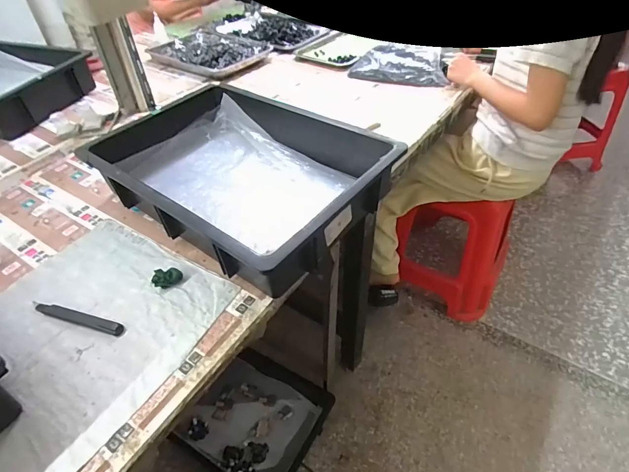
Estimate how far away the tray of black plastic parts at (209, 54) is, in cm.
120.7
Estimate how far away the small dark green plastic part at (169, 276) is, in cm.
53.4
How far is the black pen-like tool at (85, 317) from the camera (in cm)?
50.4
